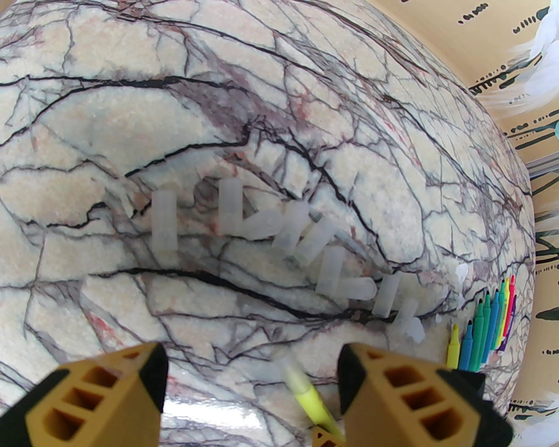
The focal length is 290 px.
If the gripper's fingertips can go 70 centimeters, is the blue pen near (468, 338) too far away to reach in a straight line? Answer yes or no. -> No
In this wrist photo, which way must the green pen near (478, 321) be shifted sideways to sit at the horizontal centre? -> Left
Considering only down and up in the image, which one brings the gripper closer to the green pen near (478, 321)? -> Down
